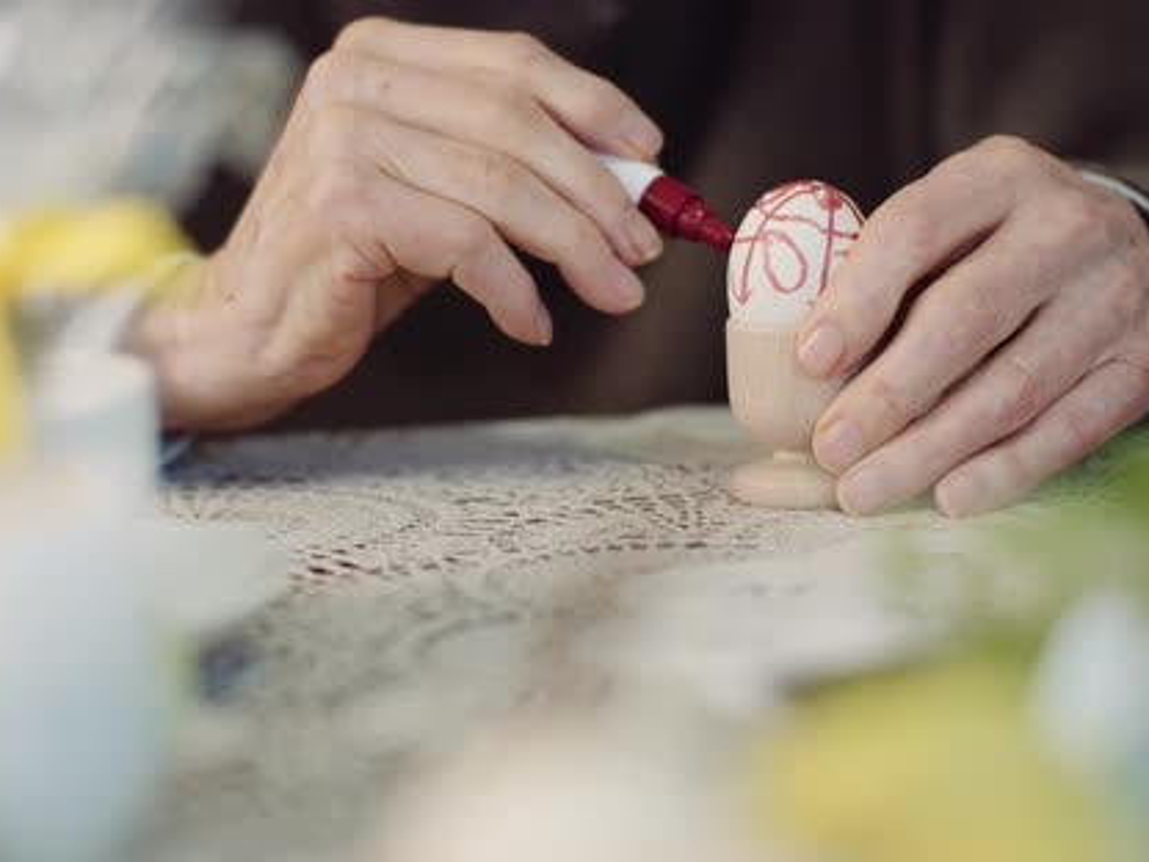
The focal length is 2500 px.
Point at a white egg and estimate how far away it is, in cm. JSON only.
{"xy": [788, 252], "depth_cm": 77.9}
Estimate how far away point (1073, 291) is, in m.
0.835
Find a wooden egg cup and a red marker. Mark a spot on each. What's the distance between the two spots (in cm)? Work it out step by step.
Wooden egg cup: pixel (777, 418), depth ≈ 79.5 cm
Red marker: pixel (669, 203), depth ≈ 82.3 cm
Difference across the image ≈ 7.8 cm
Depth difference = 82.3 - 79.5 = 2.8 cm
Straight-line distance = sqrt(difference across the image^2 + depth difference^2) = sqrt(7.8^2 + 2.8^2) = 8.3 cm
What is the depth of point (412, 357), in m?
1.195
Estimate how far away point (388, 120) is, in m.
0.864
